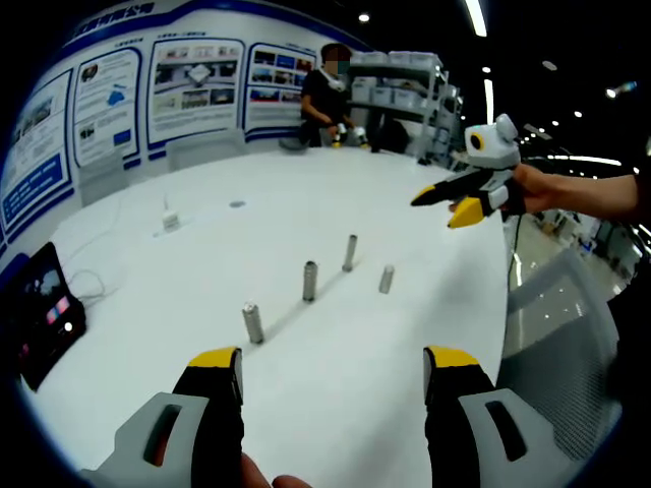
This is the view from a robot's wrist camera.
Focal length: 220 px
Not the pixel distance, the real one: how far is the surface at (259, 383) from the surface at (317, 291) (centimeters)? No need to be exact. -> 14 cm.
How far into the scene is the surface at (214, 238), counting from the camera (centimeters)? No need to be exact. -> 35 cm.
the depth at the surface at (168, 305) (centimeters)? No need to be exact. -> 22 cm.
